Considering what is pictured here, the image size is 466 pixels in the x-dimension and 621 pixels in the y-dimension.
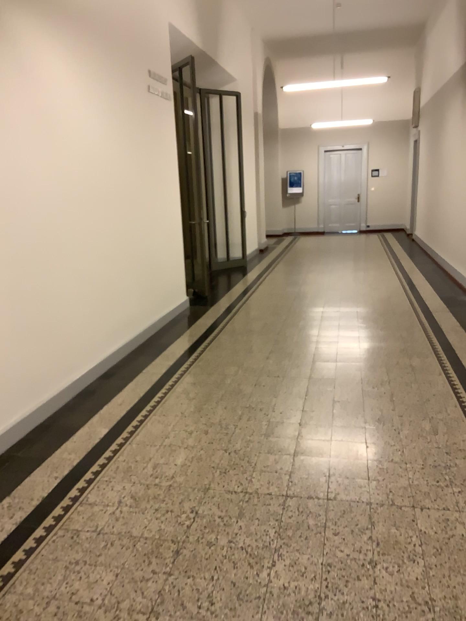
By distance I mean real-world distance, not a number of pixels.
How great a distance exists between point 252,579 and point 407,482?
3.34ft

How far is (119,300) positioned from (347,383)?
2163 mm

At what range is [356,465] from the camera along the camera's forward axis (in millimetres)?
2805

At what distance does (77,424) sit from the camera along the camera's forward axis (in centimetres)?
344

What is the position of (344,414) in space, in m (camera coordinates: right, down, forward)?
(0.74, 0.73, 3.42)

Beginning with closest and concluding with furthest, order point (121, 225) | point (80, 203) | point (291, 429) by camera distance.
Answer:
1. point (291, 429)
2. point (80, 203)
3. point (121, 225)

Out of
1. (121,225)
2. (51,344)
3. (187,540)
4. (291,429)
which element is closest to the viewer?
(187,540)

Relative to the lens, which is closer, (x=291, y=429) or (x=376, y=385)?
(x=291, y=429)

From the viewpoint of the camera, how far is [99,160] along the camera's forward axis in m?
4.39

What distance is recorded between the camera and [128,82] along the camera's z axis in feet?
16.2

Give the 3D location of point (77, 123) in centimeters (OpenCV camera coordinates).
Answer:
(-119, -139, 403)

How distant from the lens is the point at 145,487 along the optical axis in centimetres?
269

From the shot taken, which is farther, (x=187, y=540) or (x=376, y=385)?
(x=376, y=385)

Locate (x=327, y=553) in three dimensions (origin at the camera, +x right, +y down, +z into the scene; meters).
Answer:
(0.40, 1.03, 2.16)

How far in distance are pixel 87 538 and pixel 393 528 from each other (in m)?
1.35

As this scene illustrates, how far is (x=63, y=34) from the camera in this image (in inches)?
150

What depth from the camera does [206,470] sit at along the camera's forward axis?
2822mm

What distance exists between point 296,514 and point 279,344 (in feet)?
8.48

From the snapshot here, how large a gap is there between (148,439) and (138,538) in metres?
0.94

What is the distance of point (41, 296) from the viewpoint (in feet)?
11.6

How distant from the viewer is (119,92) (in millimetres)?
4750

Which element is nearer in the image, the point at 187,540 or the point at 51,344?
the point at 187,540

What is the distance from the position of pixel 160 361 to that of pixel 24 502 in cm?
207
